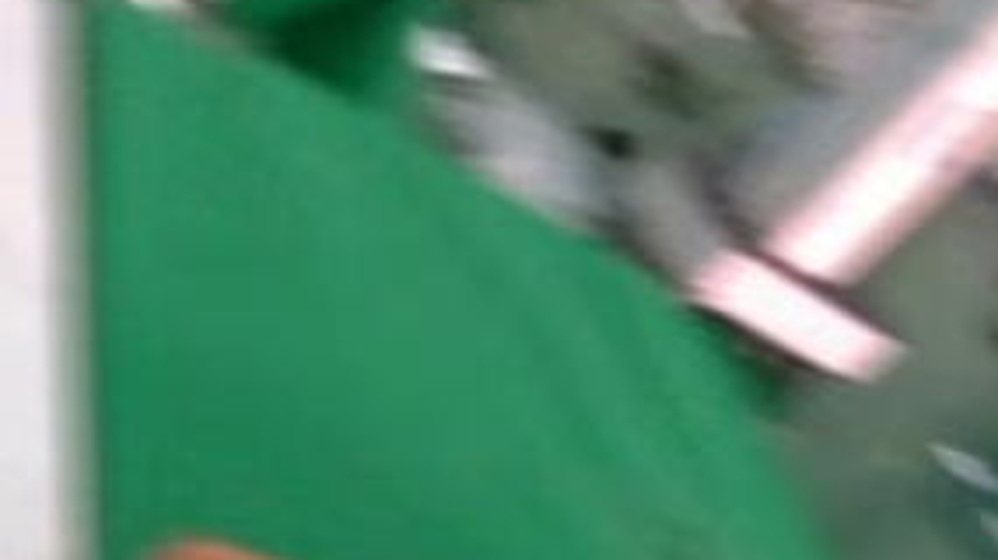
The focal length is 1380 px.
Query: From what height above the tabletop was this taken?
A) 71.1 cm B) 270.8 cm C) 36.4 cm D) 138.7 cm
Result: C
